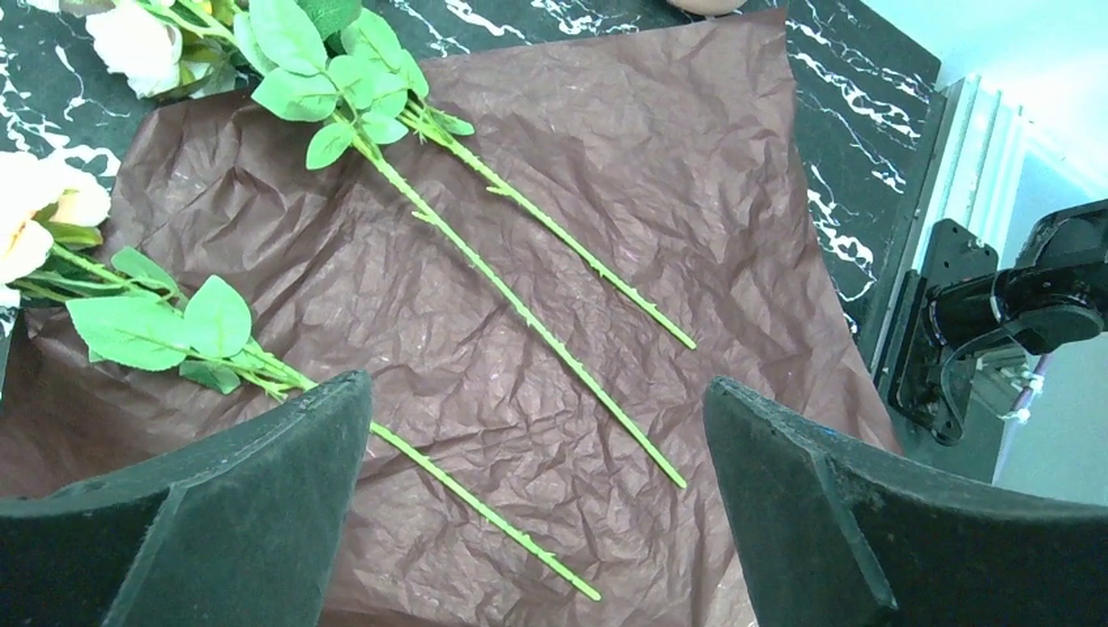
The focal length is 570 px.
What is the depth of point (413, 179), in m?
0.379
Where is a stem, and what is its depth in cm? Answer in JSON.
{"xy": [425, 127], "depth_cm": 37.9}
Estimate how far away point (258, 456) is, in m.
0.092
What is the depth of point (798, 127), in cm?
50.1
